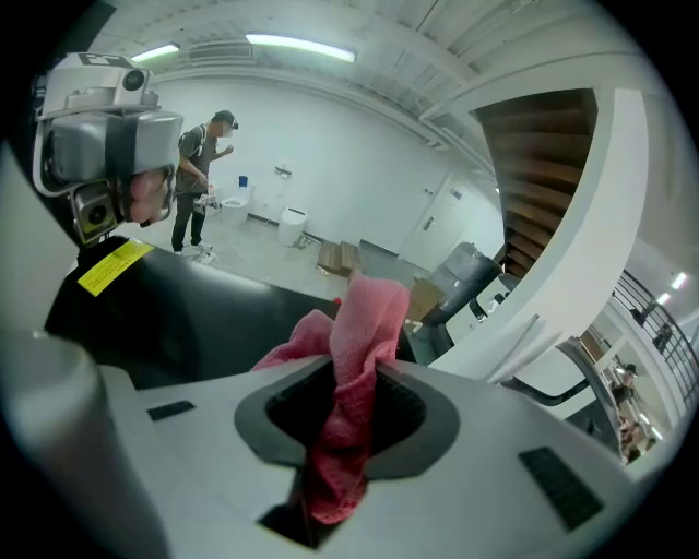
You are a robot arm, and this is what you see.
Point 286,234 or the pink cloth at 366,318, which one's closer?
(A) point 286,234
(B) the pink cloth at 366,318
B
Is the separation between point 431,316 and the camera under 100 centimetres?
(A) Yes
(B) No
B
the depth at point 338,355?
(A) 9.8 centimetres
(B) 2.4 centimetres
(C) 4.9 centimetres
A
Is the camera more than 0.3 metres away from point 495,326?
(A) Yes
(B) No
A
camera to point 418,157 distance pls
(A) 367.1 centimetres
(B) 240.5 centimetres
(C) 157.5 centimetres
B
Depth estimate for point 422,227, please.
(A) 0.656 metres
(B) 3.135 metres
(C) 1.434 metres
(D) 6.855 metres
B
